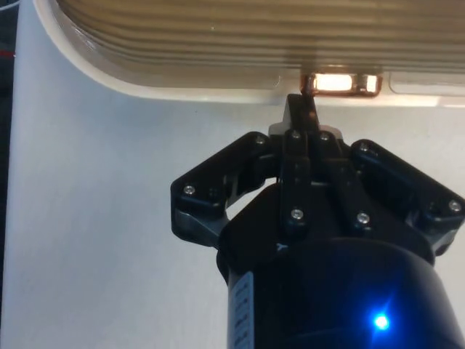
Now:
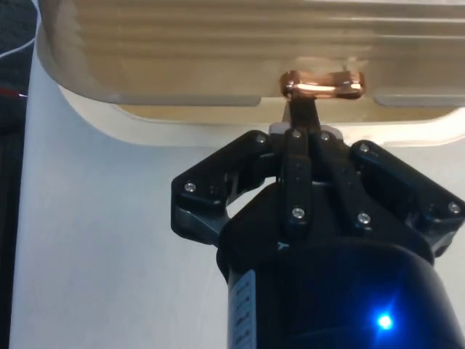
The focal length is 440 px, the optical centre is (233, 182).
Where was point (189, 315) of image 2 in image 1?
[195, 296]
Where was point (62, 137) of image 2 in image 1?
[54, 98]
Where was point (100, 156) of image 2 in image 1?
[98, 120]
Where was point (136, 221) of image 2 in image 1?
[137, 194]
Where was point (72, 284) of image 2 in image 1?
[67, 261]
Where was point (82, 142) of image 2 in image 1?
[77, 104]
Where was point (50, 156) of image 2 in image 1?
[41, 119]
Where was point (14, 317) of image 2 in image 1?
[5, 295]
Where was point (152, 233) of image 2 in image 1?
[156, 207]
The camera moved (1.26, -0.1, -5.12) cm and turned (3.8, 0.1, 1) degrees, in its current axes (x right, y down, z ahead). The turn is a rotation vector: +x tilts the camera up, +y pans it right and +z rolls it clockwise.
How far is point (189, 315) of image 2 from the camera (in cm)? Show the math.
Same point in image 1: (195, 296)
Lens distortion: small
Without the rotation = (195, 296) rotated by (-3.8, -0.1, -1) degrees = (196, 328)
Disparity in y = 328 − 315 = 13 px
Pixels from centre = 328 − 182 = 146 px
Depth = (focal length × move down − pixels from centre × move ahead) / disparity = (440 × (-0.1) − 146 × (-5.12)) / 13 = (-44 − (-747.52)) / 13 = 703.52 / 13 = 54.1 cm
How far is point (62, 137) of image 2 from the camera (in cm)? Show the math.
Same point in image 1: (54, 98)
Lens distortion: small
Without the rotation = (54, 98) rotated by (-3.8, -0.1, -1) degrees = (54, 131)
Disparity in x = 54 − 62 = -8 px, too small to triangulate
Depth by eye ≈ 48.8 cm
